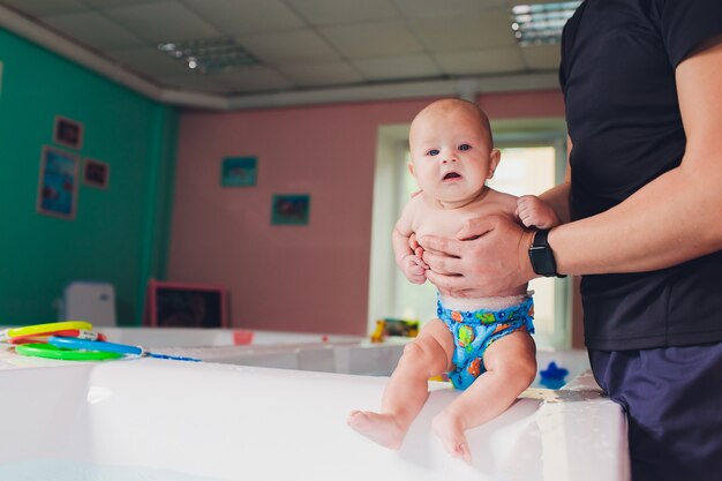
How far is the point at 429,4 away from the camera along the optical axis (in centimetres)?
329

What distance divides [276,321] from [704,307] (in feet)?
13.5

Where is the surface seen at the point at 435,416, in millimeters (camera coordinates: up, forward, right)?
(-219, 823, 92)

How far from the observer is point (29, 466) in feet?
3.63

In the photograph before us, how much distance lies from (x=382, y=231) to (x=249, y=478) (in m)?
3.77

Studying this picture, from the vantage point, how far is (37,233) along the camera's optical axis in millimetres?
3949

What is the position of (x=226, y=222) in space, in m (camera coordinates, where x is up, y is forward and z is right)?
(0.14, 4.92, -1.00)

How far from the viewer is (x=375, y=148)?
4582 millimetres

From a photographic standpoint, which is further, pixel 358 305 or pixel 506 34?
pixel 358 305

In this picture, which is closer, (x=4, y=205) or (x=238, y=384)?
(x=238, y=384)

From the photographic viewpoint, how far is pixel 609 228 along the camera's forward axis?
0.76 metres

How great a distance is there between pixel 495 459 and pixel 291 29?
3281 mm

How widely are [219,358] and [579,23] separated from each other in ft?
3.81

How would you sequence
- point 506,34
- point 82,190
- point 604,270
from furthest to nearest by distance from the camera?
point 82,190, point 506,34, point 604,270

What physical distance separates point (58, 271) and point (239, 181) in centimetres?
141

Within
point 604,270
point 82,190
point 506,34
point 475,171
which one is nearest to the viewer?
point 604,270

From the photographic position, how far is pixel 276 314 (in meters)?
4.73

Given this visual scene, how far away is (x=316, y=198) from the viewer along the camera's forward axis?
185 inches

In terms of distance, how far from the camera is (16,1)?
351 cm

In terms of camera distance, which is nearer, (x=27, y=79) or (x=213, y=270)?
(x=27, y=79)

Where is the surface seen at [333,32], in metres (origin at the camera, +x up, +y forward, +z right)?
(1.16, 3.70, -0.15)

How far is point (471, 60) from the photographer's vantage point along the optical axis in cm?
401

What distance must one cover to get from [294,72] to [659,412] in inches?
154
